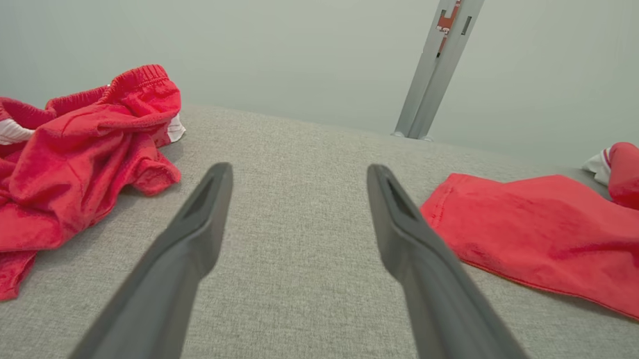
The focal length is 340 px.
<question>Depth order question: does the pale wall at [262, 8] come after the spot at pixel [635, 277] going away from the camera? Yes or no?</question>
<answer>yes</answer>
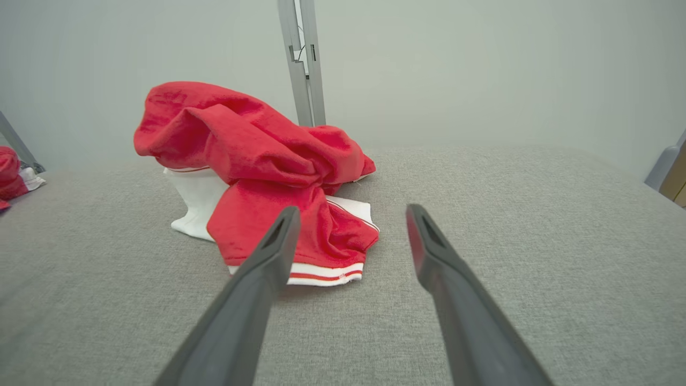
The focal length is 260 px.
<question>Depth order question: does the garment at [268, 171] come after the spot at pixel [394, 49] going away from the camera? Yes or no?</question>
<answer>no</answer>
